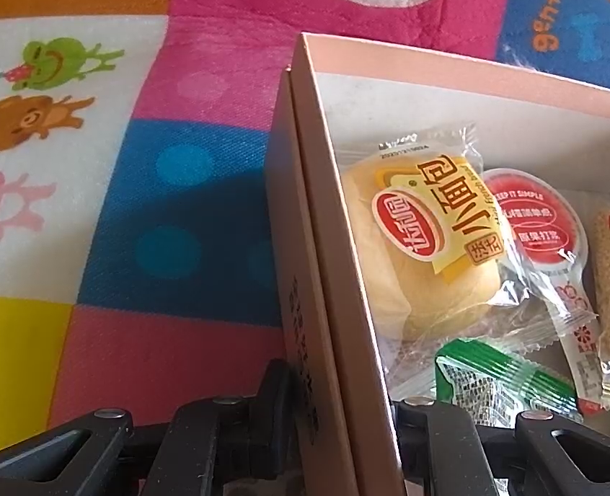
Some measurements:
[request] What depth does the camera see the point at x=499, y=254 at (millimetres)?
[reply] 169 millimetres
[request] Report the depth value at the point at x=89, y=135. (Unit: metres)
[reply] 0.22 metres
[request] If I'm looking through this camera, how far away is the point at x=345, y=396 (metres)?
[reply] 0.10 metres
